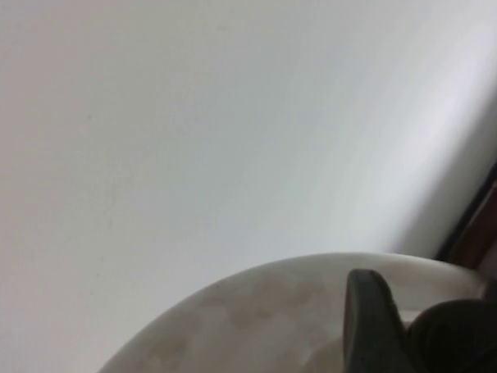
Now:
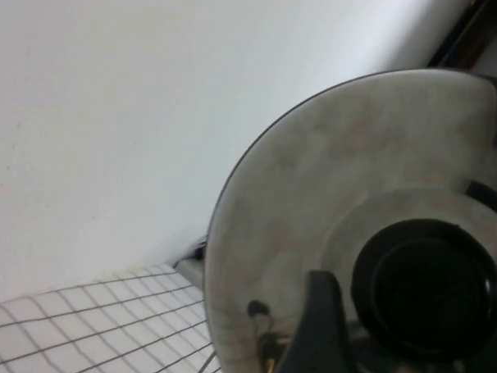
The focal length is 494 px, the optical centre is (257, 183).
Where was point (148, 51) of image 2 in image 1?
[206, 190]
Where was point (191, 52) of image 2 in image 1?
[243, 185]
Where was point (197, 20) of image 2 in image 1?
[245, 161]
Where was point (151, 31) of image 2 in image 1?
[207, 176]
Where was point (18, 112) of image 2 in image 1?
[104, 251]
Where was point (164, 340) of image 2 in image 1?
out of view
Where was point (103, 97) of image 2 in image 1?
[171, 230]
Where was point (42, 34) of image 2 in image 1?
[121, 194]
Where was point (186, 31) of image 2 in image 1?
[237, 170]
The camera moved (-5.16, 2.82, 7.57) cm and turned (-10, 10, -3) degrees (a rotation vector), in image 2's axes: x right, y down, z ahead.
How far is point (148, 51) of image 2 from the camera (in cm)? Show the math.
Same point in image 1: (206, 190)
Lens distortion: small
Corrected for the turn = (206, 190) rotated by (10, -10, 3) degrees = (117, 96)
Shift in y = 96 - 51 = 45 px
Pixels from centre = 96 - 183 = -87 px
Depth = (focal length × move down - pixels from centre × move ahead) / shift = (494 × 2.82 - (-87) × 7.57) / 45 = (1393.08 - (-658.59)) / 45 = 2051.67 / 45 = 45.6 cm
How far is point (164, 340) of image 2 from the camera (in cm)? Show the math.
Same point in image 1: out of view, so can't triangulate
Depth by eye ≈ 72.1 cm
